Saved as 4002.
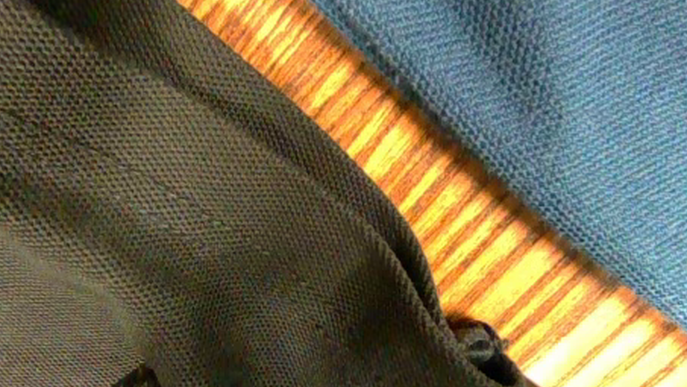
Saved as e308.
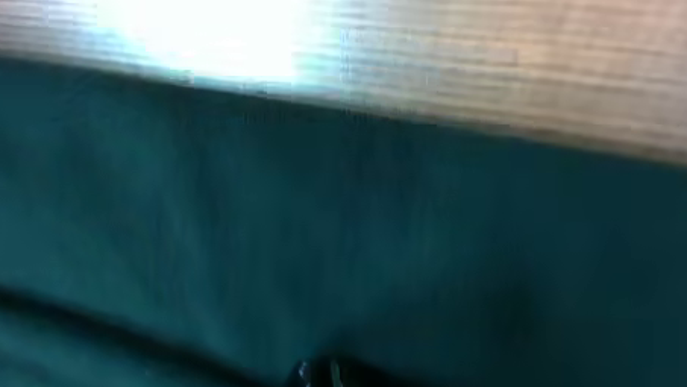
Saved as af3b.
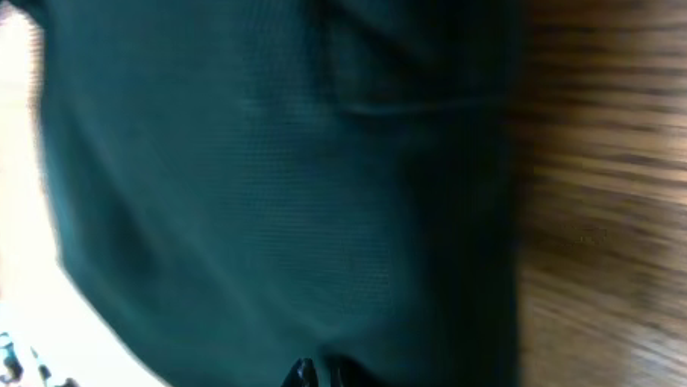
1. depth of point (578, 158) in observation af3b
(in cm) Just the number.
8.4
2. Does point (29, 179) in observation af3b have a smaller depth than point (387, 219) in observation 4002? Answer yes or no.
no
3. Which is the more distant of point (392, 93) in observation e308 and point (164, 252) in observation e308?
point (164, 252) in observation e308
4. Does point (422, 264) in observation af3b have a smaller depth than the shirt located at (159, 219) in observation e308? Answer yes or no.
yes
